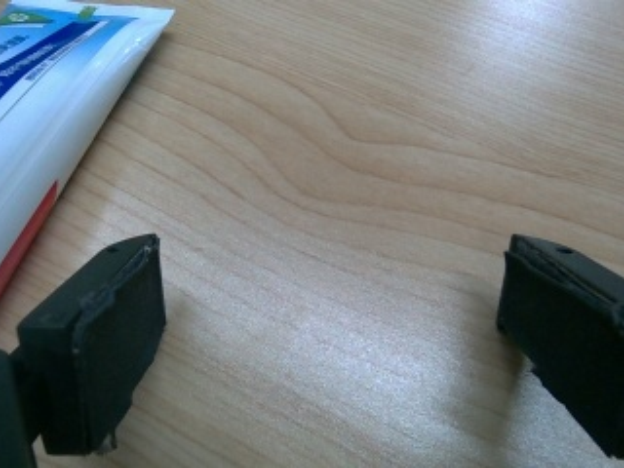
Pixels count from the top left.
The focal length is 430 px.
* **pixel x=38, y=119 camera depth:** 104 mm
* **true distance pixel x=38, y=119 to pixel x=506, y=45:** 152 mm
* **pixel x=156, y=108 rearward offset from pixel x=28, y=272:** 28 mm
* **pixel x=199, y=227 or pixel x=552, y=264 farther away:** Pixel x=199, y=227
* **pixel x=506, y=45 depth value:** 153 mm
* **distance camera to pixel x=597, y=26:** 159 mm
